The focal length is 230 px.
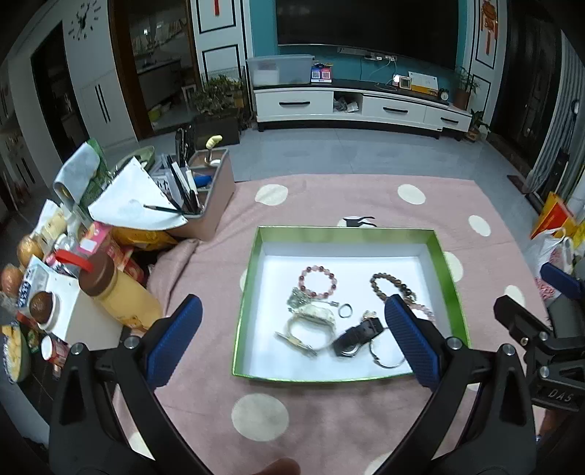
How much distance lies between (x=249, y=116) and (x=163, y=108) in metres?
1.853

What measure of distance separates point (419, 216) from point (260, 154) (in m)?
1.288

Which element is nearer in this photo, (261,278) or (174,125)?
(261,278)

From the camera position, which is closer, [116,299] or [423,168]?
[116,299]

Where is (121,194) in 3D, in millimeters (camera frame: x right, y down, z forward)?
(-332, -71, 341)

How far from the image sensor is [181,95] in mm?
2867

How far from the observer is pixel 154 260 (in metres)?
0.382

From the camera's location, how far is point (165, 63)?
219.4 cm

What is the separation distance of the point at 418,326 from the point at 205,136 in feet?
5.880

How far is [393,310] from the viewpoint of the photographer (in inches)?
3.85

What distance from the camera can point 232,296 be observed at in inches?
12.85

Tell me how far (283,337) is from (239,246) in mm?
179

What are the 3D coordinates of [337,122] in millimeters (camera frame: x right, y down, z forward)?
(377, -904, 1691)

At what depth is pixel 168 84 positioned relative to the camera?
8.005 ft

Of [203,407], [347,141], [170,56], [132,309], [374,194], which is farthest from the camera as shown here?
[170,56]

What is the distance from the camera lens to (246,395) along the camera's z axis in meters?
0.227

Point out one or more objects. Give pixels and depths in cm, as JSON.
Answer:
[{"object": "pink organizer", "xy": [208, 193], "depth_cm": 38.2}, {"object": "pale watch", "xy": [311, 323], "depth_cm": 29.4}, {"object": "green-rimmed box", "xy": [248, 292], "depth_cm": 26.7}]

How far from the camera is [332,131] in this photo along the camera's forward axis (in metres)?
1.698
